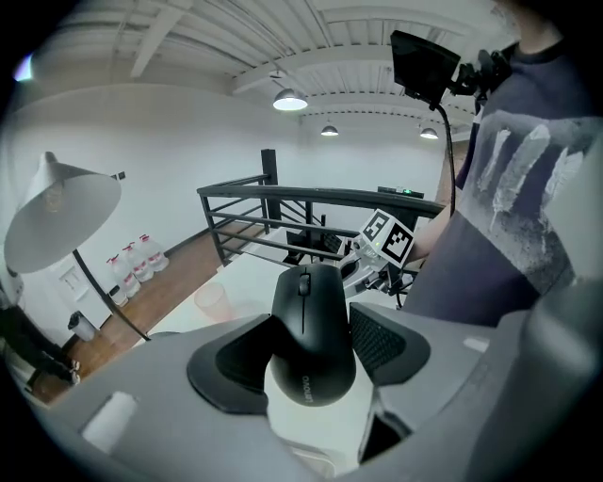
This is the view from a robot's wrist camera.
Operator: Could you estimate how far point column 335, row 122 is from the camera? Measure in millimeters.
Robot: 3838 mm
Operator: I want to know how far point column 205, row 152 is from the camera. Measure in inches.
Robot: 79.0 in
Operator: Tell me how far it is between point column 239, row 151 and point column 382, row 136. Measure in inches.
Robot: 162.5 in
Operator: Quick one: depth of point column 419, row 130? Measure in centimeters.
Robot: 298.3 cm
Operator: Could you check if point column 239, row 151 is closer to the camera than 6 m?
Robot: yes
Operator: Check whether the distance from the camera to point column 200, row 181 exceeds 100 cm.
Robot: yes
